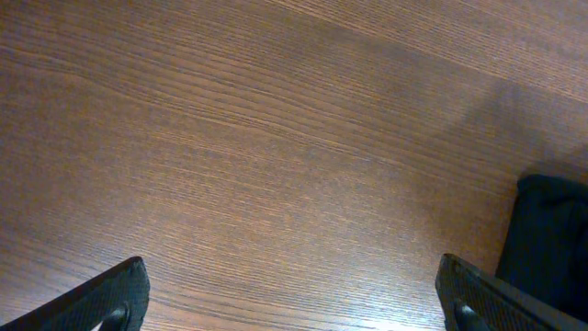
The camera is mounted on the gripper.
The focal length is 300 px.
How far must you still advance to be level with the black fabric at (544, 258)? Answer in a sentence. Looking down the gripper's axis, the fingertips are behind the black fabric at (544, 258) by 13.8 cm.
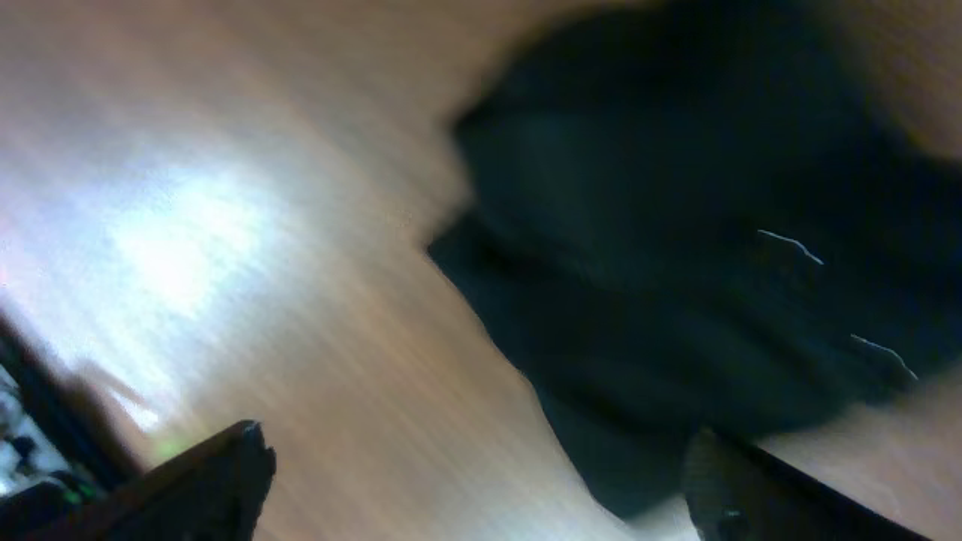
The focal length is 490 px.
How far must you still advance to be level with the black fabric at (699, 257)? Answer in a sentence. Looking down the gripper's axis, the fingertips are behind the black fabric at (699, 257) by 15.5 cm.
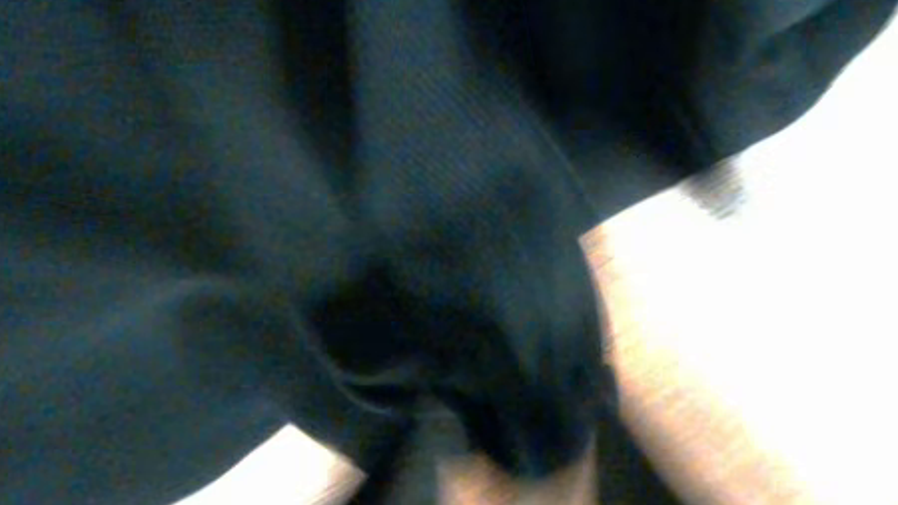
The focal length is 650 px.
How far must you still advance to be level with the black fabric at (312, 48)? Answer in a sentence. Looking down the gripper's axis, the fingertips are behind the black fabric at (312, 48) by 4.1 cm.
